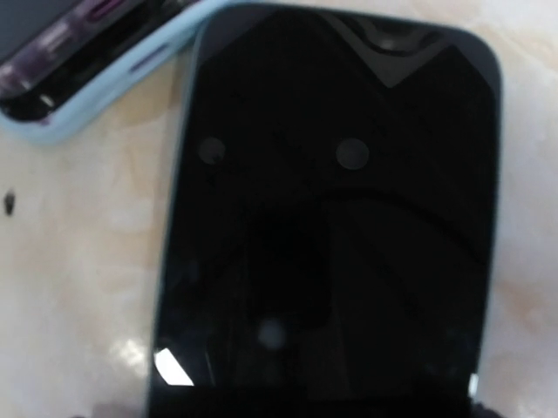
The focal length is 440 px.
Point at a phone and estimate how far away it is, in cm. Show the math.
Location: (326, 270)
Edge pixels: (170, 207), (492, 238)
Size in pixels = √((492 - 170)² + (238 - 207)²) = 323 px
Actual size ≈ 7.2 cm
Depth = focal length × actual size / size in pixels = 440 × 7.2 / 323 = 9.8 cm
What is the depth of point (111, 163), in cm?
10.1
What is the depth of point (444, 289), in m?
0.091
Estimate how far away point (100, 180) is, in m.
0.100
